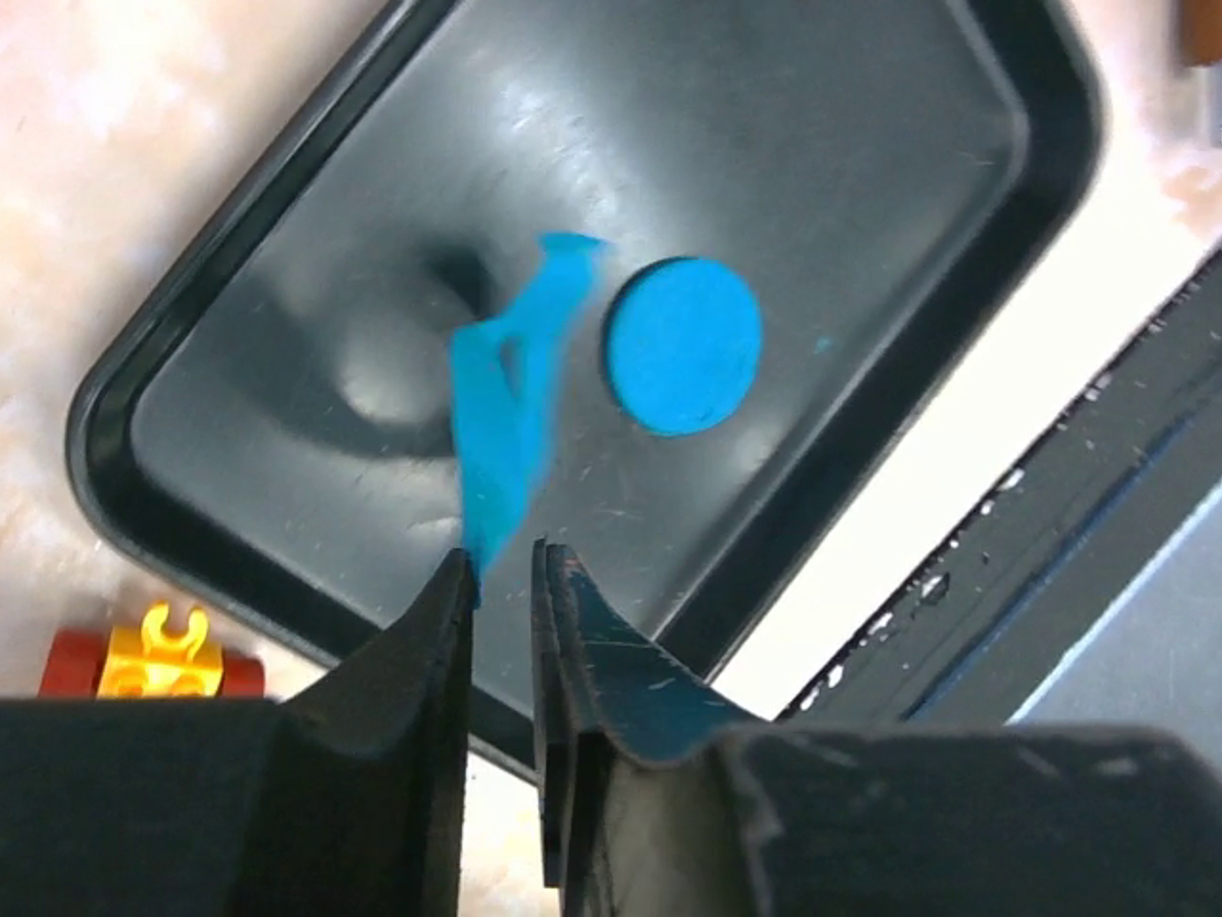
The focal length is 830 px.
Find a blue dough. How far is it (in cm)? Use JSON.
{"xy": [682, 329], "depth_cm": 29.6}
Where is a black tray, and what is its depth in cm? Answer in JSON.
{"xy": [841, 144], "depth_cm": 30.4}
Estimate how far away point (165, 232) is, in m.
0.231
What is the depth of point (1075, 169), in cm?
32.4
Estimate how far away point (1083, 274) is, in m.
0.370
